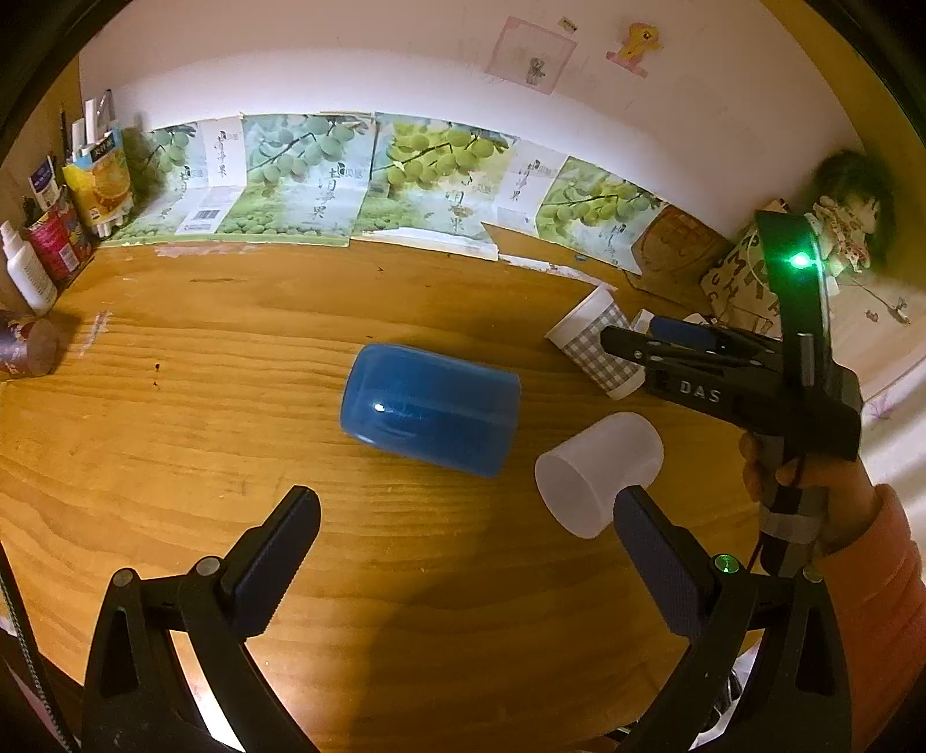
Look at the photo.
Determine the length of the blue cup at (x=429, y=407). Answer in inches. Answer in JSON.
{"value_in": 4.0}
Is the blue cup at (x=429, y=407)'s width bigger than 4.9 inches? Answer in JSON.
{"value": false}
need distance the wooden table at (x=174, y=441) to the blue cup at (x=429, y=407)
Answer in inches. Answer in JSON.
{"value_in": 7.5}
